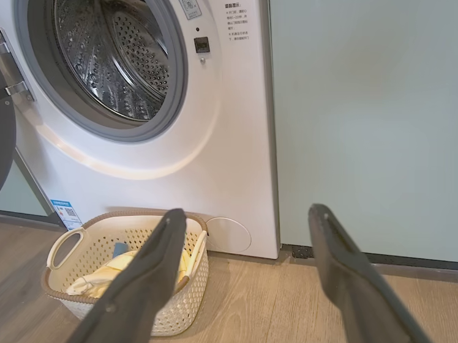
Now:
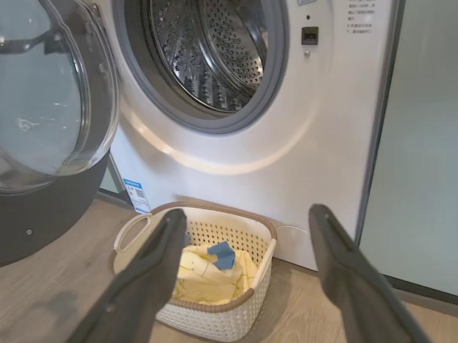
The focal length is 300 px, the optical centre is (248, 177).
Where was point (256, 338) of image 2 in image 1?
[201, 326]
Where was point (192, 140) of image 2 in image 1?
[113, 151]
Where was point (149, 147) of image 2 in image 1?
[71, 162]
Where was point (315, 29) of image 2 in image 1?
[205, 38]
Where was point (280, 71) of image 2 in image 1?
[183, 78]
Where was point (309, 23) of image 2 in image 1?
[199, 34]
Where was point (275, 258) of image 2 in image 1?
[211, 251]
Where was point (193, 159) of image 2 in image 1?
[115, 168]
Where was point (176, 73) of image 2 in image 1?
[93, 89]
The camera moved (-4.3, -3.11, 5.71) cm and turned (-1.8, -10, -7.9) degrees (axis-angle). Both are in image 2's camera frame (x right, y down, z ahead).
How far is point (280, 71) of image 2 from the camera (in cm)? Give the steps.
In image 1: (183, 78)
Lens distortion: small
Without the rotation = (183, 78) rotated by (1.8, 10, 7.9) degrees = (250, 65)
Parallax in x = 250 − 280 = -30 px
Pixels from centre = 250 − 248 = 2 px
Depth = (focal length × move right − pixels from centre × move ahead) / parallax = (300 × (-4.3) − 2 × 5.71) / (-30) = (-1290 − 11.42) / (-30) = -1301.42 / (-30) = 43.4 cm
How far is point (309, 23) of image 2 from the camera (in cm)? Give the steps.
In image 1: (199, 34)
Lens distortion: small
Without the rotation = (199, 34) rotated by (1.8, 10, 7.9) degrees = (272, 22)
Parallax in x = 272 − 309 = -37 px
Pixels from centre = 272 − 248 = 24 px
Depth = (focal length × move right − pixels from centre × move ahead) / parallax = (300 × (-4.3) − 24 × 5.71) / (-37) = (-1290 − 137.04) / (-37) = -1427.04 / (-37) = 38.6 cm
